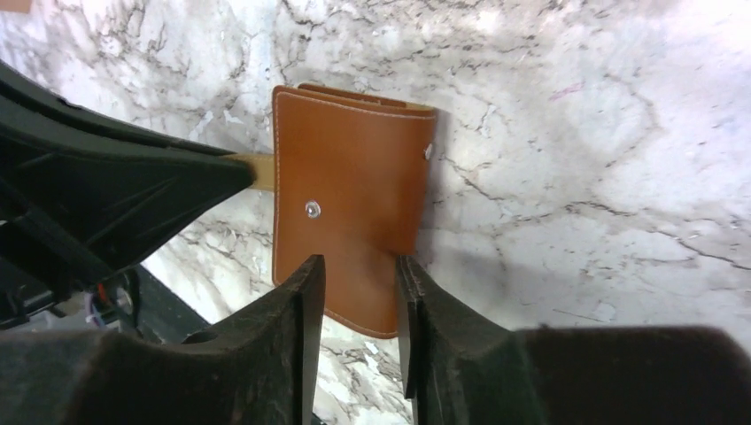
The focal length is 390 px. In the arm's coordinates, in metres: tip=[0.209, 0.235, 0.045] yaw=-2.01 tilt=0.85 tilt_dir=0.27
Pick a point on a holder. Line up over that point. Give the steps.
Holder: pixel (351, 212)
Going straight down, the gripper lands at: (383, 250)
Offset right in the picture ≈ -0.015 m
Offset up in the picture ≈ 0.014 m
Picture right, in the arm's axes = (cos(yaw), sin(yaw)) = (cos(-2.01), sin(-2.01)) = (-0.425, -0.905)
Picture up, in the arm's axes = (-sin(yaw), cos(yaw)) = (0.905, -0.425)
Move = offset right * picture right + offset up * picture up = -0.015 * (-0.425, -0.905) + 0.014 * (0.905, -0.425) = (0.019, 0.008) m
Target = tip + move = (0.209, 0.235) + (0.019, 0.008) = (0.228, 0.243) m
Length of the move = sqrt(0.019^2 + 0.008^2) = 0.021 m
Lined up before the move (within 0.02 m)? 0.021 >= 0.02, so no
